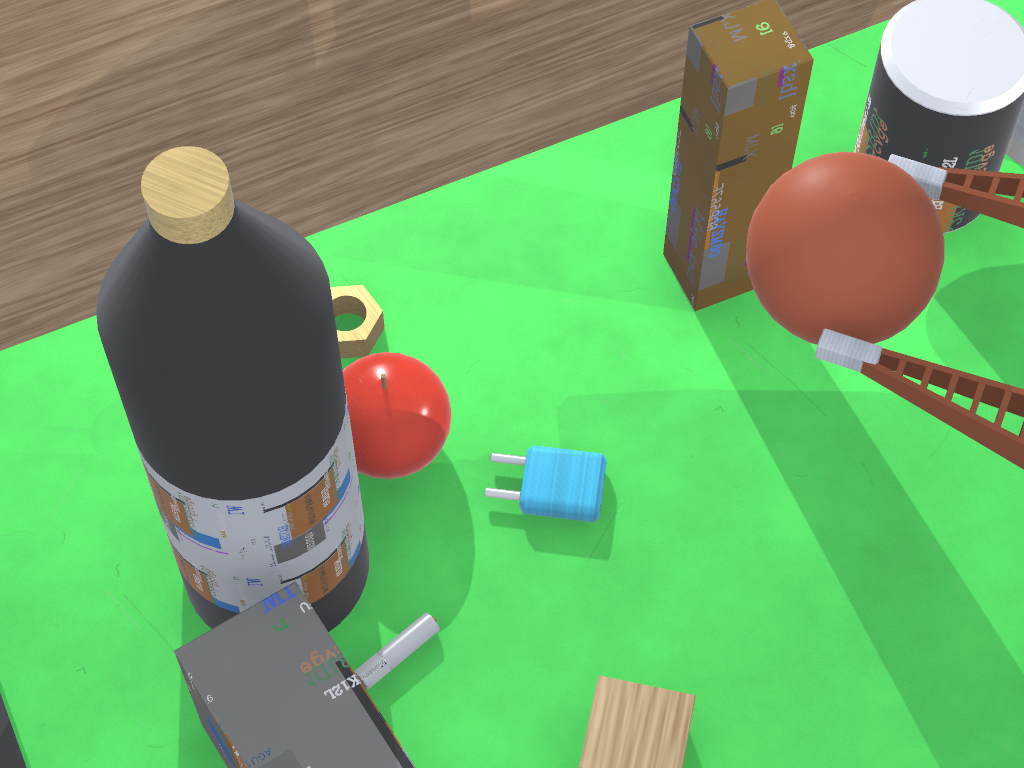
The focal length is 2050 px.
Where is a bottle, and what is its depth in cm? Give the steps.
Location: (236, 395)
Edges: (124, 408), (342, 376)
Apparent size = √((342 − 124)² + (408 − 376)²) = 220 px
Real size ≈ 8.5 cm
Distance from the camera = focal length × real size ÷ apparent size = 2050 × 8.5 ÷ 220 = 79.2 cm
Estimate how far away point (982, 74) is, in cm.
97.4
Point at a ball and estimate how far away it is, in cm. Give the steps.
Location: (845, 248)
Edges: (746, 249), (944, 246)
Apparent size = √((944 − 746)² + (249 − 246)²) = 198 px
Real size ≈ 6.5 cm
Distance from the camera = focal length × real size ÷ apparent size = 2050 × 6.5 ÷ 198 = 67.3 cm
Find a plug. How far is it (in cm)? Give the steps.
Location: (557, 483)
Edges: (540, 515), (549, 447)
Apparent size = √((549 − 540)² + (515 − 447)²) = 69 px
Real size ≈ 3.4 cm
Distance from the camera = focal length × real size ÷ apparent size = 2050 × 3.4 ÷ 69 = 101.0 cm
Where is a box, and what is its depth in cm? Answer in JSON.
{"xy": [731, 143], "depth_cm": 91.7}
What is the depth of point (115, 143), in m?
1.30
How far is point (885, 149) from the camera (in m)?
1.02
